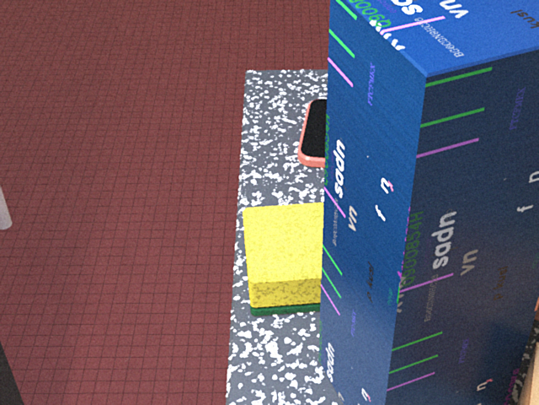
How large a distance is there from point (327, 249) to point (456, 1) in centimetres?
13.2

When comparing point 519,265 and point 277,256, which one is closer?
point 519,265

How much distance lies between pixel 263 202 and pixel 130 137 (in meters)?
1.191

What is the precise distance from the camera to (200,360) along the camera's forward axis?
1224mm

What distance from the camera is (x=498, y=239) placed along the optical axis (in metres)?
0.298

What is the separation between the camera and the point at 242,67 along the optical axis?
73.40 inches

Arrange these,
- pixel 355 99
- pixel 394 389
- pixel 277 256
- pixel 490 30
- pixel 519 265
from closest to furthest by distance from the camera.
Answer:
pixel 490 30, pixel 355 99, pixel 519 265, pixel 394 389, pixel 277 256

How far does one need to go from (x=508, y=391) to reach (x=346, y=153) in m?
0.154

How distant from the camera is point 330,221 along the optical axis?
344mm

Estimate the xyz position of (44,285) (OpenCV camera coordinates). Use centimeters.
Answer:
(-38.1, 14.0, 135.0)

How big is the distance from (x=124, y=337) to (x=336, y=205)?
987 mm

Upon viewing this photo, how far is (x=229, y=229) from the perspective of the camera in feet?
4.745

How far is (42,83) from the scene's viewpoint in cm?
182.9

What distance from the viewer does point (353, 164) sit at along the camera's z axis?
30.3 centimetres

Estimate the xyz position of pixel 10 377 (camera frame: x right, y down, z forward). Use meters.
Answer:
(-0.296, 0.200, 0.911)

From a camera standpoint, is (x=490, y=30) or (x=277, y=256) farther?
(x=277, y=256)

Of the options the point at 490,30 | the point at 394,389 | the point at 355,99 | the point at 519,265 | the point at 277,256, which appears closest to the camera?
the point at 490,30

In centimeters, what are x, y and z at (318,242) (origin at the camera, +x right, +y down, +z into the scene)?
(2.7, 2.2, 44.3)

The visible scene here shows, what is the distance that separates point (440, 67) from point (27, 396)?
3.542 feet

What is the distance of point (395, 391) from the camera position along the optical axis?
13.28 inches

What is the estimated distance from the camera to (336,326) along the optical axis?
0.374 meters

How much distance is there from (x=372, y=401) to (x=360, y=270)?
0.067 m
